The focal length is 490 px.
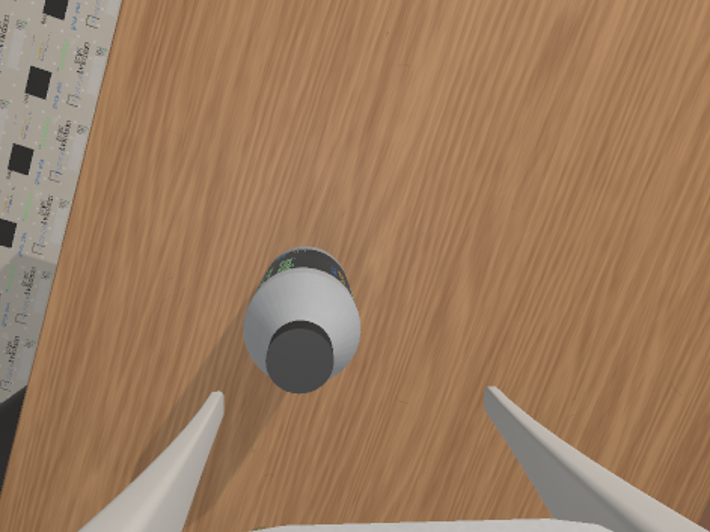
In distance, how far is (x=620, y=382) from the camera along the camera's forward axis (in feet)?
1.299

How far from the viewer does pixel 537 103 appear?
0.353 m

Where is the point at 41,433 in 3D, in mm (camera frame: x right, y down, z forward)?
(-239, 127, 364)

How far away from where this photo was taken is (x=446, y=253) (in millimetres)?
366

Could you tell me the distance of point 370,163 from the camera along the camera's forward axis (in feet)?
1.148

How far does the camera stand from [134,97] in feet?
1.078

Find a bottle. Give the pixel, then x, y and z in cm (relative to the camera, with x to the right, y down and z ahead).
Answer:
[302, 318], at (-2.5, 2.5, 23.0)

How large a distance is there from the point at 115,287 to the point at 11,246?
836 millimetres

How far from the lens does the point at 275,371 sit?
214mm

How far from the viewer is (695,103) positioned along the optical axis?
36.2cm

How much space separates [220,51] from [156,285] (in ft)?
0.562

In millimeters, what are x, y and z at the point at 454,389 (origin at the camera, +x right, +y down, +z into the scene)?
(77, 96, 385)

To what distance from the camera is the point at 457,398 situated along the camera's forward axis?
1.269 feet

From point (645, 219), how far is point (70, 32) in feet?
3.415
